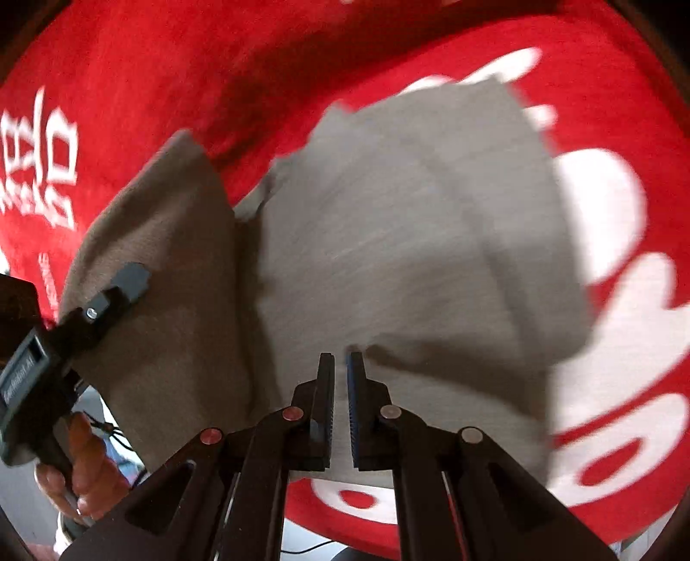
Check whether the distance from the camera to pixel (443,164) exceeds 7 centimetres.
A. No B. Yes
B.
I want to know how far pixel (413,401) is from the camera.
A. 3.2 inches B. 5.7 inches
B.
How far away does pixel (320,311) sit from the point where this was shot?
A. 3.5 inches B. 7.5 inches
B.
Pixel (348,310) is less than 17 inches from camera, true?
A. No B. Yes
B.
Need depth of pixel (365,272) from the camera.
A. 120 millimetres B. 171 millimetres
B.
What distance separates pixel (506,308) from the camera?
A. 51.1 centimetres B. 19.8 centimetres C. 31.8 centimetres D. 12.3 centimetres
D.
